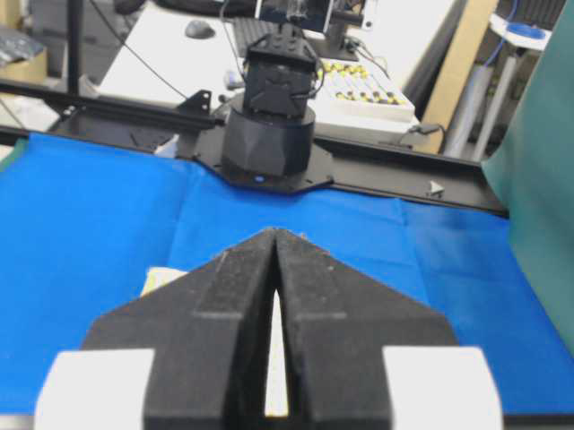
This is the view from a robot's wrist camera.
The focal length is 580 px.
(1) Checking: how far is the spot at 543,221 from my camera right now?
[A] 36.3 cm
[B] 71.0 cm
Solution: [B] 71.0 cm
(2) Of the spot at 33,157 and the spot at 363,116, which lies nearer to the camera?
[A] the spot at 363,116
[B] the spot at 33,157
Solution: [B] the spot at 33,157
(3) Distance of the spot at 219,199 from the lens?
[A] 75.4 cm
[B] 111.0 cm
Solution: [A] 75.4 cm
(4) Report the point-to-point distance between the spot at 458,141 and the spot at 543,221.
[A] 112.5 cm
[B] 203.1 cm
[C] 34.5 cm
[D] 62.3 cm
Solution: [B] 203.1 cm
